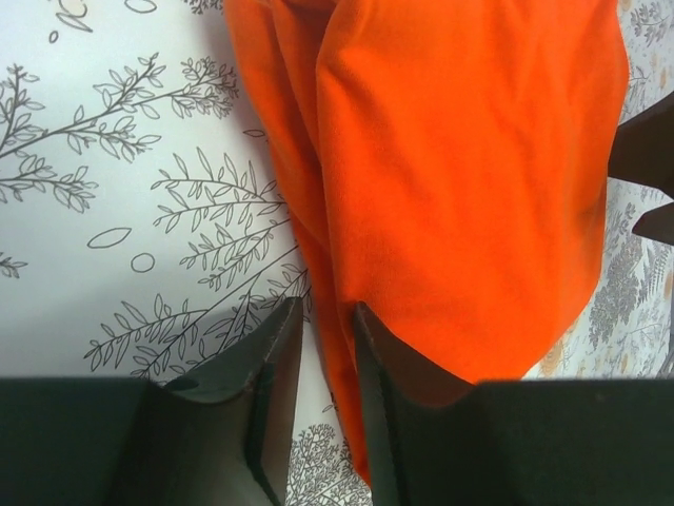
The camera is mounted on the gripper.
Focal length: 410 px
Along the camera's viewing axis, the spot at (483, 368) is 188 millimeters out.
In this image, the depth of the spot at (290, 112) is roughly 129 millimeters.
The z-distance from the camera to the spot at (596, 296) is 370 millimeters.
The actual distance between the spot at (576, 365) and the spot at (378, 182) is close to 319 millimeters.
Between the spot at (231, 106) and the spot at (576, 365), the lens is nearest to the spot at (231, 106).
